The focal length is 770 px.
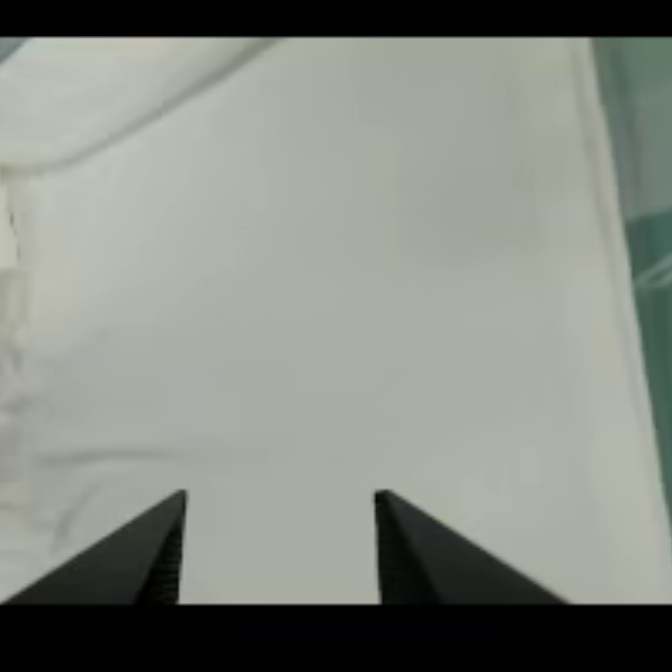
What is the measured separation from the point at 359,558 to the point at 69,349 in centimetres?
23.5

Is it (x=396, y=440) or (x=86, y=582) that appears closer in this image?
(x=86, y=582)

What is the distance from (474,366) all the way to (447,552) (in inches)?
5.87

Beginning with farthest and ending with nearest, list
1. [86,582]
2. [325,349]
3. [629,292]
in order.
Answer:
[325,349]
[629,292]
[86,582]

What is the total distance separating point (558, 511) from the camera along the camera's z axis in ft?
0.933

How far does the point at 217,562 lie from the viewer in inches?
16.33

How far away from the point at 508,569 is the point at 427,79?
0.649 ft

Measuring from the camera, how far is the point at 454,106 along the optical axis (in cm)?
28.5

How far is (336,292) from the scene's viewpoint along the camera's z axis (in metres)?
0.339

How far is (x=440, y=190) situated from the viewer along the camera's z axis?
0.294 meters

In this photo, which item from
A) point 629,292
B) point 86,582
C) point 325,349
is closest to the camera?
point 86,582

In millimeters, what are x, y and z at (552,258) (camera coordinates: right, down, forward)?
(73, -26, 269)

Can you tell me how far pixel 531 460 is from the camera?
0.944 ft

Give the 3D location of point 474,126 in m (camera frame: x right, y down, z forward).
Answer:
(0.048, -0.074, 0.281)

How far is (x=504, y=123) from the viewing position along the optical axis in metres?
0.273

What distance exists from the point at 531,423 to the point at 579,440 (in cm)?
1.8

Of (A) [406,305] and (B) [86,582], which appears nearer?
(B) [86,582]

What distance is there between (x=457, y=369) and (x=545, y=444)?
0.142 feet

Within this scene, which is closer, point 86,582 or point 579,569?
point 86,582

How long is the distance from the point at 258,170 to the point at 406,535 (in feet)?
0.752

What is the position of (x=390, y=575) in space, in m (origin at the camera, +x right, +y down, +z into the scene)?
(0.013, 0.056, 0.181)

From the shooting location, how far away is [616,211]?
0.826ft

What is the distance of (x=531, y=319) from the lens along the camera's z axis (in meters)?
0.278
